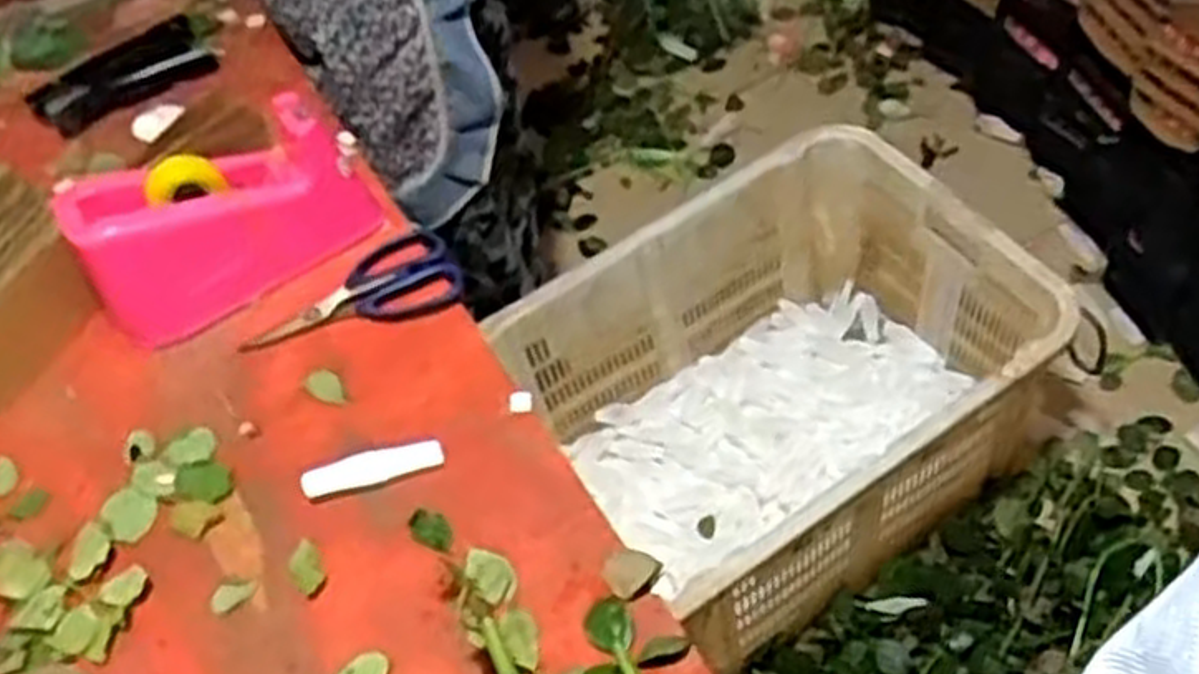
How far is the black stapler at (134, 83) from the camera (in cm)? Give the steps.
Opposite edges: (36, 117), (201, 40)
Physical span across the view ~ 15.9 cm
Apparent span = sqrt((201 - 36)**2 + (117 - 40)**2) = 182 px
Focal length ~ 1200 px
Distance from the camera = focal length * physical span / apparent span = 1200 * 15.9 / 182 = 104.8 cm
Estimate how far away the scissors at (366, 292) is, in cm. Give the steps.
Opposite edges: (240, 346), (456, 261)
Physical span across the view ~ 17.5 cm
Apparent span = sqrt((456 - 240)**2 + (346 - 261)**2) = 232 px
Distance from the camera = focal length * physical span / apparent span = 1200 * 17.5 / 232 = 90.5 cm
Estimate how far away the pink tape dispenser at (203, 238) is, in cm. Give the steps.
Opposite edges: (88, 281), (341, 144)
Physical span across the view ~ 21.1 cm
Apparent span = sqrt((341 - 88)**2 + (281 - 144)**2) = 288 px
Distance from the camera = focal length * physical span / apparent span = 1200 * 21.1 / 288 = 87.9 cm
